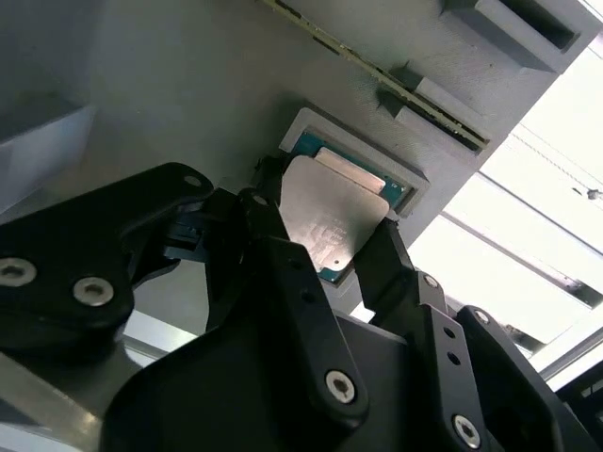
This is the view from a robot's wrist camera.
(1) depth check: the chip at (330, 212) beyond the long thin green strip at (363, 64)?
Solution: yes
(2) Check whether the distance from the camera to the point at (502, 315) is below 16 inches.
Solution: yes
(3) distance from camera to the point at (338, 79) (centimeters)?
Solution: The point at (338, 79) sits about 13.3 centimeters away.
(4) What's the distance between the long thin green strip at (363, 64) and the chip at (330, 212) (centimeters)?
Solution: Roughly 5.2 centimeters in a straight line.
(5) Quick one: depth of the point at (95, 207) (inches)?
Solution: Depth: 3.1 inches.
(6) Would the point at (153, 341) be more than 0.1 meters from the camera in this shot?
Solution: yes
